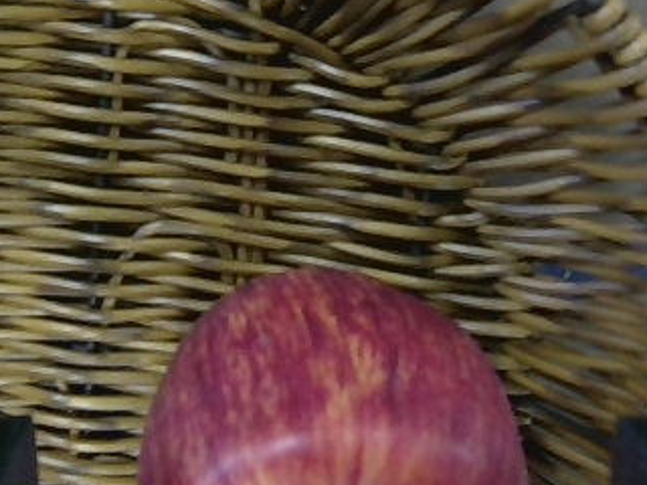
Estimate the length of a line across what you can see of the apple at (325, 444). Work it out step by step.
Real span ≈ 5.6 cm
Endpoints: (144, 444), (520, 444)
Span in pixels = 520 - 144 = 376 px
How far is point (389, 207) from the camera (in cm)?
18.3
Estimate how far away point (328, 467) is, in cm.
12.5
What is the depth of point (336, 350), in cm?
13.4
